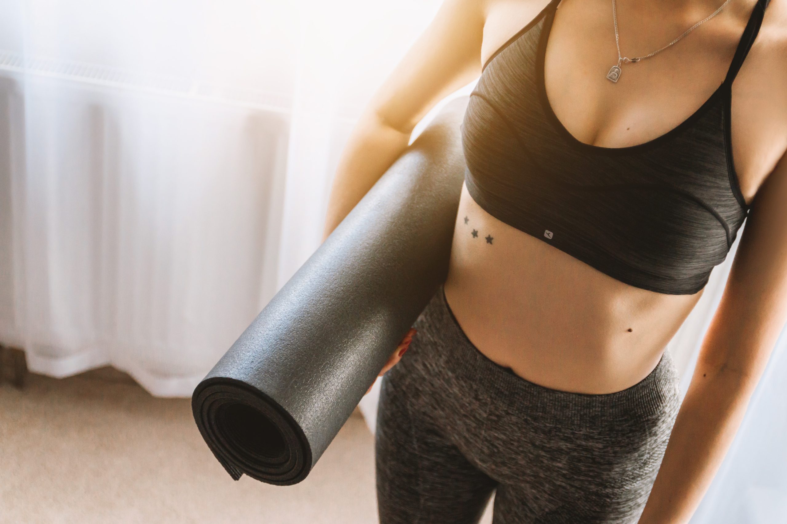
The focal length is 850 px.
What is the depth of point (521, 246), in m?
0.981
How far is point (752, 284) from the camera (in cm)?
90.2
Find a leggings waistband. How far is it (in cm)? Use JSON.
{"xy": [535, 393], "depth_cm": 100.8}
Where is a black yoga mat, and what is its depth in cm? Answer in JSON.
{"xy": [336, 317], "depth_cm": 87.2}
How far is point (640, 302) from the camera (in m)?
0.944
